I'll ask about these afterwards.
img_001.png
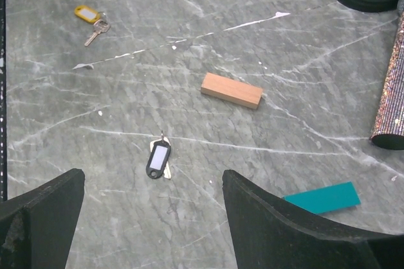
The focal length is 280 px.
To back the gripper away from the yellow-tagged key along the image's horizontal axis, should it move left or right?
Right.
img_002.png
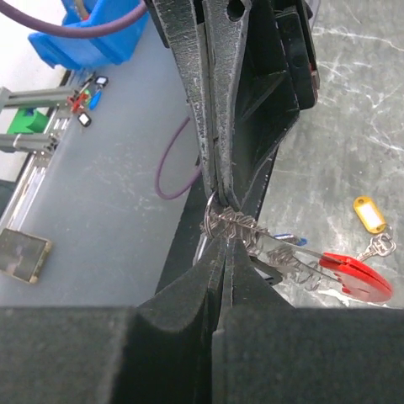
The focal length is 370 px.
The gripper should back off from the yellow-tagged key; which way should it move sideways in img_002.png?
Left.
